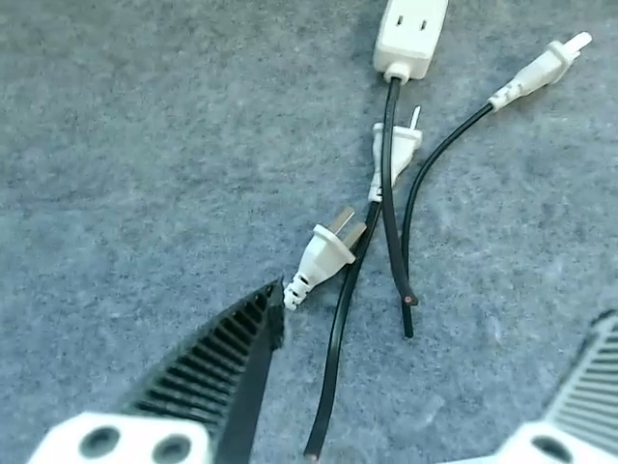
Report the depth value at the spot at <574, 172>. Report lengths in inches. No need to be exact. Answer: 8
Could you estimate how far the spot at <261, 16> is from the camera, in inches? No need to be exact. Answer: 10
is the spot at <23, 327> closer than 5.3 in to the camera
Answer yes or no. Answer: No.
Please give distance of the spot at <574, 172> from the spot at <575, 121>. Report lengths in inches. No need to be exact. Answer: 1
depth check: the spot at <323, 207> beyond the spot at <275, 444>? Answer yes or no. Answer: Yes.
